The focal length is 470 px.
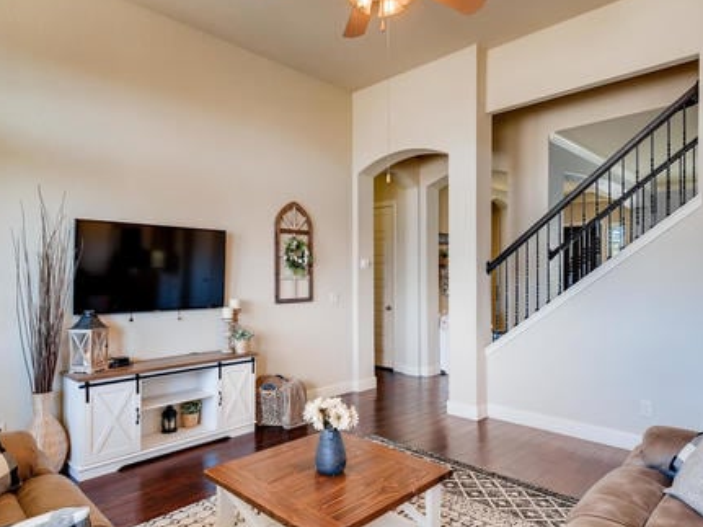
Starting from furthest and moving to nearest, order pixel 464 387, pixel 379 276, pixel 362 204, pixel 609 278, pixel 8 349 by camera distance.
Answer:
pixel 379 276 → pixel 362 204 → pixel 464 387 → pixel 609 278 → pixel 8 349

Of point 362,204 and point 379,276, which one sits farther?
point 379,276

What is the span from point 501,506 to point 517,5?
3775 millimetres

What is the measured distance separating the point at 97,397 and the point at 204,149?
2.30 metres

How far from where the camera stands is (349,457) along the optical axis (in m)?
2.43

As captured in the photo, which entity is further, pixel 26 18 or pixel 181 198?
pixel 181 198

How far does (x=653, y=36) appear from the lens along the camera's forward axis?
12.2ft

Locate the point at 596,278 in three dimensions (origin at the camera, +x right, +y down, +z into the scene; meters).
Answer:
(2.07, 0.13, 3.97)

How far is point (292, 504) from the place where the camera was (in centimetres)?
193

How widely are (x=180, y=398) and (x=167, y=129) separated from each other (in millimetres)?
2289

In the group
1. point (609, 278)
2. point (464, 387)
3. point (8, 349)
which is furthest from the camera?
point (464, 387)

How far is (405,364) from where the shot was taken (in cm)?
662

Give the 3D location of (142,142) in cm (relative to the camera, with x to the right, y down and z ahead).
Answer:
(-174, -100, 388)

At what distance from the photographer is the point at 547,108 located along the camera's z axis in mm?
5357

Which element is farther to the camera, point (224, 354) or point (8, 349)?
point (224, 354)

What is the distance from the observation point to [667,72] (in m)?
4.46

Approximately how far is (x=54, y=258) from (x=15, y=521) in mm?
2177

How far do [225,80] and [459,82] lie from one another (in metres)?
2.27

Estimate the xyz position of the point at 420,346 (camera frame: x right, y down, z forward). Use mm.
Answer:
(954, 1165, 6470)

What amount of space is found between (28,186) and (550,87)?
432 cm

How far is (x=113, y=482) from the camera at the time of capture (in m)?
3.15

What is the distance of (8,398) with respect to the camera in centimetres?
319

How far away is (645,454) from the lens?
2237mm
